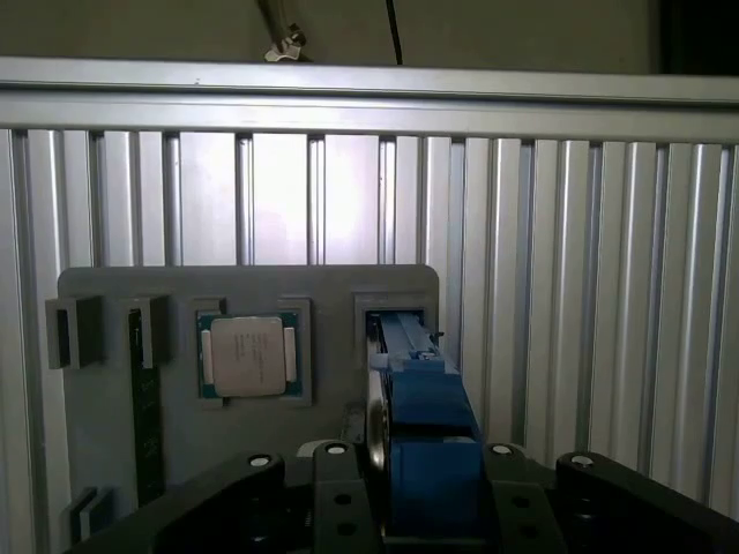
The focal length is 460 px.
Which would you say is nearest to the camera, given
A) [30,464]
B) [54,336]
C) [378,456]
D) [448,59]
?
[378,456]

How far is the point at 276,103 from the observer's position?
0.800 feet

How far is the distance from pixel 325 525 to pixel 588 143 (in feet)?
0.831

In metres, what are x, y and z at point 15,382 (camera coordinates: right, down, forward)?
(-0.198, 0.056, 0.251)

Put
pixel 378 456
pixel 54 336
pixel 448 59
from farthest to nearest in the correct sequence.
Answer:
pixel 448 59 > pixel 54 336 > pixel 378 456

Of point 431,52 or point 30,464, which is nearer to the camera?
point 30,464

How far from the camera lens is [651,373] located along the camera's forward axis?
0.273 metres

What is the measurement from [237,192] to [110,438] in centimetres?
15.3

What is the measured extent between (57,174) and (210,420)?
15.6 centimetres

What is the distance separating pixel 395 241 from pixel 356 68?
0.095 m

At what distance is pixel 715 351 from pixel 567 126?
0.164 meters

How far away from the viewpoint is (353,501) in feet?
0.284

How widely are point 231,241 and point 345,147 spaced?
0.081 m

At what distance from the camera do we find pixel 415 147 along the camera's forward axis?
251 millimetres

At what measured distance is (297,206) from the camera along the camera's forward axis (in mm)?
250

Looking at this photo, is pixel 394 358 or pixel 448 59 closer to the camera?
pixel 394 358

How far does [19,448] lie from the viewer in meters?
0.255

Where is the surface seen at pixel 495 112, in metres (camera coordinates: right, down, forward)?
(0.070, -0.095, 0.252)

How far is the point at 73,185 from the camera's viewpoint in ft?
0.797

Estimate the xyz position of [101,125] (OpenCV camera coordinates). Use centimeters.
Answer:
(-14.3, -8.4, 23.9)

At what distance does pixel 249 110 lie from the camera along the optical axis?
24.3cm

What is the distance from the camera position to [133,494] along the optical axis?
0.229 m
